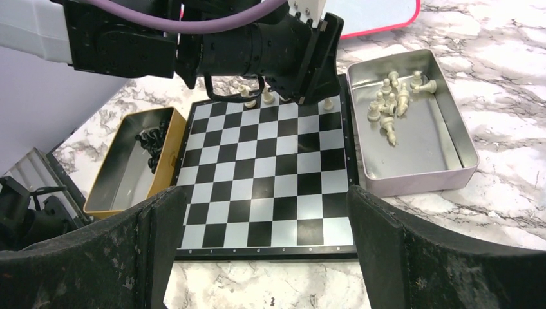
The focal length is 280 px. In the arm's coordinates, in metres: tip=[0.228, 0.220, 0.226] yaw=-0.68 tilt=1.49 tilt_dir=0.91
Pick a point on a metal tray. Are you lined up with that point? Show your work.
Metal tray: at (431, 162)
Spot straight below the gripper: (325, 276)
Offset right in the image: about 0.146 m
Offset up in the image: about 0.120 m
Image right, in the arm's axes = (cos(yaw), sin(yaw)) = (cos(-0.68), sin(-0.68)) = (0.778, -0.629)
Image up, in the arm's axes = (-sin(yaw), cos(yaw)) = (0.629, 0.778)
Move = offset right * image right + offset up * image up = 0.146 * (0.778, -0.629) + 0.120 * (0.629, 0.778) = (0.189, 0.002) m
New position = tip + move = (0.228, 0.220) + (0.189, 0.002) = (0.417, 0.222) m
Distance to move = sqrt(0.189^2 + 0.002^2) = 0.189 m
Lined up (within 0.02 m)? 0.189 >= 0.02, so no
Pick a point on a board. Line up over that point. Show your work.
Board: at (266, 175)
Spot straight below the gripper: (325, 276)
Offset right in the image: about -0.064 m
Offset up in the image: about 0.133 m
Image right, in the arm's axes = (cos(yaw), sin(yaw)) = (cos(-0.68), sin(-0.68)) = (0.778, -0.629)
Image up, in the arm's axes = (-sin(yaw), cos(yaw)) = (0.629, 0.778)
Move = offset right * image right + offset up * image up = -0.064 * (0.778, -0.629) + 0.133 * (0.629, 0.778) = (0.034, 0.144) m
New position = tip + move = (0.228, 0.220) + (0.034, 0.144) = (0.262, 0.364) m
Distance to move = sqrt(0.034^2 + 0.144^2) = 0.148 m
Lined up before moving (within 0.02 m)? 0.148 >= 0.02, so no
